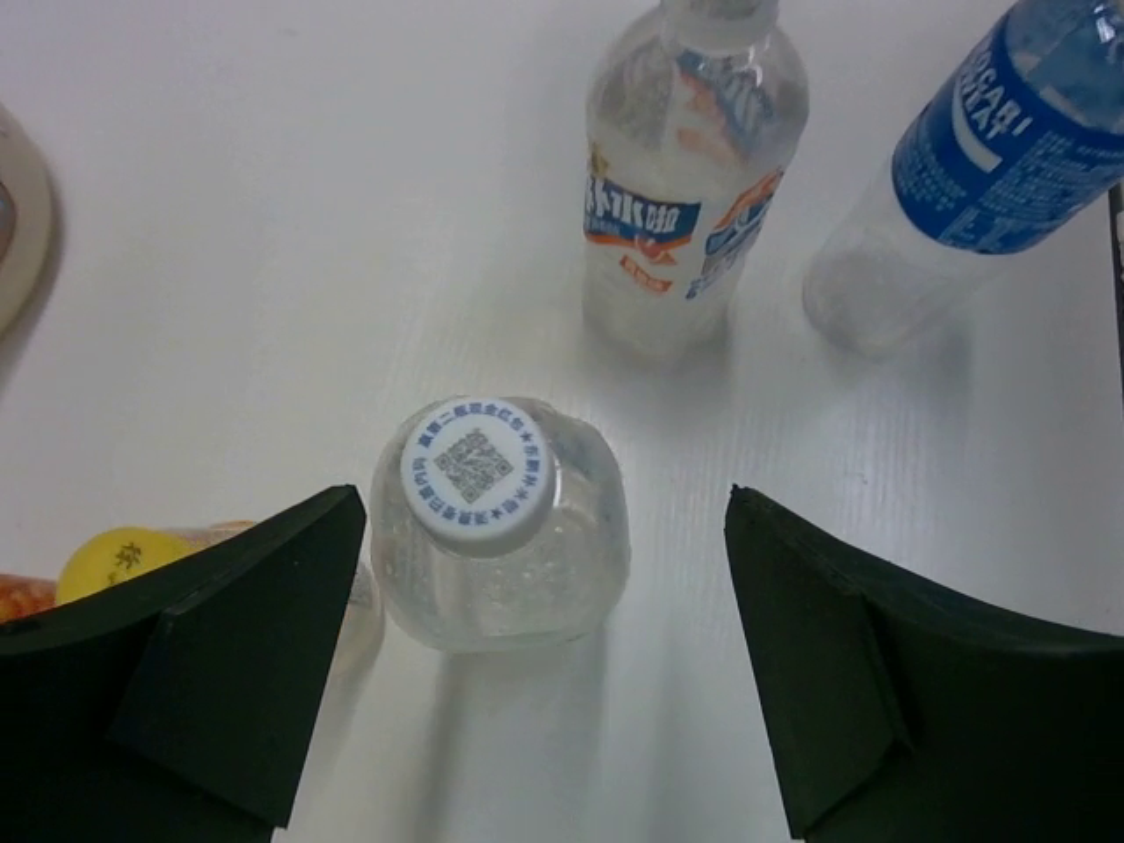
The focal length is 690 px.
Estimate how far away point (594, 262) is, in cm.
29.7
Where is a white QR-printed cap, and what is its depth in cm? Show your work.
Position in the image: (478, 457)
Edges: (477, 399), (477, 555)
Size in pixels = 555 - 399 = 156 px
True size ≈ 3.0 cm
Depth = focal length · true size / size in pixels = 690 · 3.0 / 156 = 13.3 cm
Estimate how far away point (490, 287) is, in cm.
36.0
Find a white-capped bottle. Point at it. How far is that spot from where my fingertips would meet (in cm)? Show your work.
Where the fingertips would meet: at (537, 508), depth ≈ 14.9 cm
White-capped bottle: at (696, 115), depth ≈ 19.9 cm
Ahead = object depth - fingertip depth = 19.9 - 14.9 = 5.0 cm
Right of the fingertips ≈ 4.4 cm
Down from the fingertips ≈ -10.8 cm
Distance = √(ahead² + right² + down²) = √(5.0² + 4.4² + (-10.8)²) = 12.7 cm
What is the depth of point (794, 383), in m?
0.345
